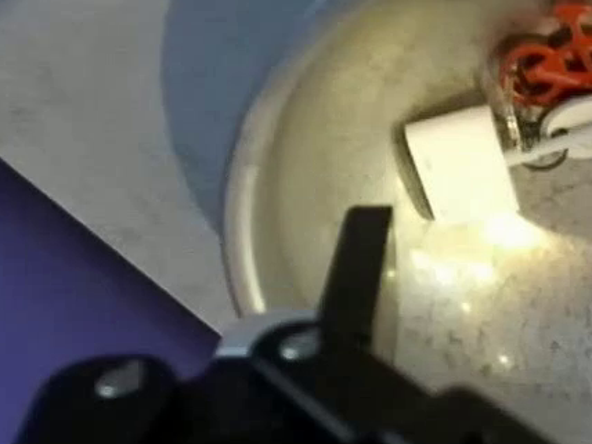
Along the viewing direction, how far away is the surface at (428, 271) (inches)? 12.9 inches
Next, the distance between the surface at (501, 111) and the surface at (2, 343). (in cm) 19.9 centimetres
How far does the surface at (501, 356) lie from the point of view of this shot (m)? 0.331 metres
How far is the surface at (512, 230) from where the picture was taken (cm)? 32.3 centimetres
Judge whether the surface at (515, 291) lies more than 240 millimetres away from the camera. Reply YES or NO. YES
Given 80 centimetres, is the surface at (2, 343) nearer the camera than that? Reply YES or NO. YES
